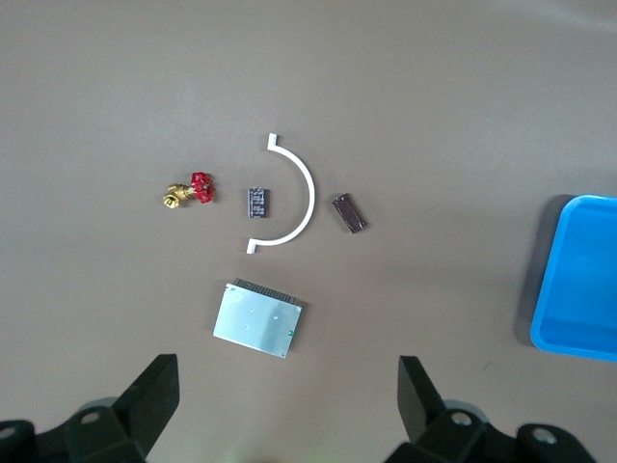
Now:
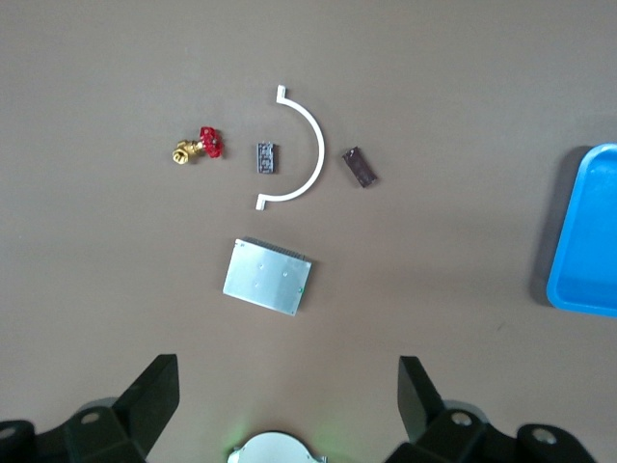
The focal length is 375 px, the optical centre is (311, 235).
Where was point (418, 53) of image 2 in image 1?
[407, 104]
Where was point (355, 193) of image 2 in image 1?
[345, 238]
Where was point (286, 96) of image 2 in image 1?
[277, 144]
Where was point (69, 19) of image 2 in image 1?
[60, 64]
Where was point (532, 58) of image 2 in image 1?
[515, 111]
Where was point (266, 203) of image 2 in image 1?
[257, 247]
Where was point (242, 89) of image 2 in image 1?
[233, 135]
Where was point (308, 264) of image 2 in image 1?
[298, 308]
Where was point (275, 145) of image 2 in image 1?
[266, 190]
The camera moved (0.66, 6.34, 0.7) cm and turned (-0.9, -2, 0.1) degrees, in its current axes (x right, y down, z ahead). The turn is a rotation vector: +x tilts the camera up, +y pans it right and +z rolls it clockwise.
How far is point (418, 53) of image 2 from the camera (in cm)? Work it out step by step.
Same point in image 1: (407, 104)
Lens distortion: small
Without the rotation = (407, 104) rotated by (0.9, 2, -0.1) degrees = (421, 96)
Parallax in y = 96 - 53 = 43 px
Pixels from centre = 96 - 235 = -139 px
Depth = (focal length · move down - pixels from centre · move ahead) / parallax = (375 · 6.34 - (-139) · 0.7) / 43 = (2377.5 - (-97.3)) / 43 = 2474.8 / 43 = 57.6 cm
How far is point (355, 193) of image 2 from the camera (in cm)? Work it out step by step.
Same point in image 1: (345, 238)
Lens distortion: small
Without the rotation = (345, 238) rotated by (0.9, 2, -0.1) degrees = (358, 232)
Parallax in y = 232 - 193 = 39 px
Pixels from centre = 232 - 235 = -3 px
Depth = (focal length · move down - pixels from centre · move ahead) / parallax = (375 · 6.34 - (-3) · 0.7) / 39 = (2377.5 - (-2.1)) / 39 = 2379.6 / 39 = 61.0 cm
